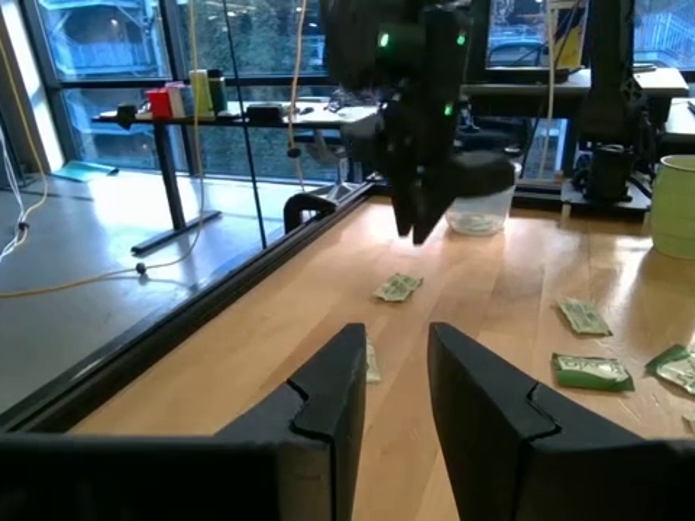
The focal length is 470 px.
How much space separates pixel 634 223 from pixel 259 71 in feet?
10.473

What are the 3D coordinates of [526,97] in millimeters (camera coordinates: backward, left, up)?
(-1002, -386, 352)

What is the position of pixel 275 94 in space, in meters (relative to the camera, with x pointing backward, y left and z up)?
(-3.350, 0.509, 1.181)

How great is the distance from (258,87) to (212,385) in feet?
10.984

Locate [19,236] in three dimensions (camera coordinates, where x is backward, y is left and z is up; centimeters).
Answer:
(-330.4, 230.3, 16.8)

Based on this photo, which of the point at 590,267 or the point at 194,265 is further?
the point at 194,265

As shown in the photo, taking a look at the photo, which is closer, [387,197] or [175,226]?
[387,197]

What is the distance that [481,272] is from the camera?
526mm

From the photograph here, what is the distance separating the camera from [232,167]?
3.874 meters

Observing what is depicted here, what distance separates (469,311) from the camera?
1.470 ft

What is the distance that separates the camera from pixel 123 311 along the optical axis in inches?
91.27

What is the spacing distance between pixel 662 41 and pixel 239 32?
2666 mm

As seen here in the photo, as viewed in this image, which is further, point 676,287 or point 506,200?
point 506,200

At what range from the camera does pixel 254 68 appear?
11.080 ft

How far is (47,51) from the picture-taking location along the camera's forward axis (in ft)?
13.678

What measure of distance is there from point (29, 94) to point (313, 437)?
5.222 meters

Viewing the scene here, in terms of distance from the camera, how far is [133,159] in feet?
14.472

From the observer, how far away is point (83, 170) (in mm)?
4565

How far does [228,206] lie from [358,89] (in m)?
3.450

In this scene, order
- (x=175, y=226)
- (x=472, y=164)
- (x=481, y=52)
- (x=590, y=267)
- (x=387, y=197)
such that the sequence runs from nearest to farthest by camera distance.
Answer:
(x=472, y=164) < (x=590, y=267) < (x=387, y=197) < (x=481, y=52) < (x=175, y=226)

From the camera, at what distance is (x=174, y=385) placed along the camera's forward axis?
365mm

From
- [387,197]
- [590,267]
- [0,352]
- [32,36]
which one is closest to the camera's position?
[590,267]

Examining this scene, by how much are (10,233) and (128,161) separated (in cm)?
133.8
